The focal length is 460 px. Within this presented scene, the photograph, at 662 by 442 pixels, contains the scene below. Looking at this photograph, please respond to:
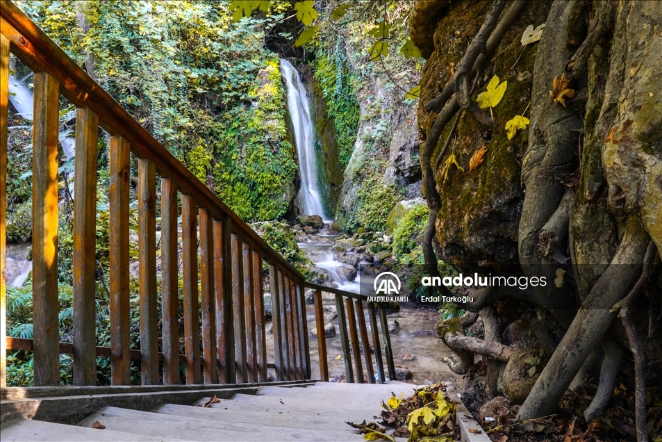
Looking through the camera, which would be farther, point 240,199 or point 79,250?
point 240,199

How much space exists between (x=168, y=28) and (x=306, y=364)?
9332 millimetres

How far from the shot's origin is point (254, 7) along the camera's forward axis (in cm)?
159

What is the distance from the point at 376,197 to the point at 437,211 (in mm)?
9323

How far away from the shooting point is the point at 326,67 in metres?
14.6

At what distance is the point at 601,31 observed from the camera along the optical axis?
1442 millimetres

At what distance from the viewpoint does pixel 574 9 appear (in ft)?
5.29

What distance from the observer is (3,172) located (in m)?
1.11

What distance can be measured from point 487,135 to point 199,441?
5.41 feet

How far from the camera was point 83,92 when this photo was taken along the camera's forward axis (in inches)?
56.5

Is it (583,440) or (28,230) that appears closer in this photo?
(583,440)

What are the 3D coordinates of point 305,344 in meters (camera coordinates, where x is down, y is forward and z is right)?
(1.06, 3.93, -0.22)

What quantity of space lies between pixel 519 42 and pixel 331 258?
8333mm

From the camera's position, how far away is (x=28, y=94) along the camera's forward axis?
980 centimetres

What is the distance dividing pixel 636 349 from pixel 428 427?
25.3 inches

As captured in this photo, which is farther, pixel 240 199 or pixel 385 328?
pixel 240 199

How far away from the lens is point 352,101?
1405 centimetres

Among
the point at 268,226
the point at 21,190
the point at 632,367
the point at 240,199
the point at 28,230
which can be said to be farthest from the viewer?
the point at 240,199

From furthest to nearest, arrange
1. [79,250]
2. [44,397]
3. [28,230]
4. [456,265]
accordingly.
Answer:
[28,230]
[456,265]
[79,250]
[44,397]

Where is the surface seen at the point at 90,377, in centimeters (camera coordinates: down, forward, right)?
(48, 139, -73)

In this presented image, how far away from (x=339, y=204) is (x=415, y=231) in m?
4.23

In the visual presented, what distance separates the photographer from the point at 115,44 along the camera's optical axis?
30.8 feet

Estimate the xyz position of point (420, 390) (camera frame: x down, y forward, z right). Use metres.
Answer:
(0.69, 1.85, 0.36)
